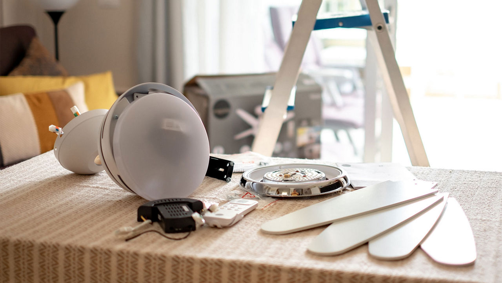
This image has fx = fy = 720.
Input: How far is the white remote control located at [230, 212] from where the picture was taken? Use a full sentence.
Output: From the viewpoint of this photo, the white remote control located at [230, 212] is 128.7 cm away.
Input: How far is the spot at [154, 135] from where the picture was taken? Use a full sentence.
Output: From the viewpoint of this photo, the spot at [154, 135] is 134.8 cm away.
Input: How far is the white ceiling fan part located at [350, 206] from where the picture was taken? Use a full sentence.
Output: From the viewpoint of this photo, the white ceiling fan part located at [350, 206] is 131.1 cm away.
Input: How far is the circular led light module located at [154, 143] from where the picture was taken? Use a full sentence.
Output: From the viewpoint of this photo, the circular led light module located at [154, 143] is 134.9 cm away.
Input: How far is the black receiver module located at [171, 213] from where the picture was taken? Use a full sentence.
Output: From the viewpoint of this photo, the black receiver module located at [171, 213] is 124.8 cm away.
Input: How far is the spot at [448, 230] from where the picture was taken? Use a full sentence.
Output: From the viewpoint of this photo, the spot at [448, 230] is 121.7 cm away.
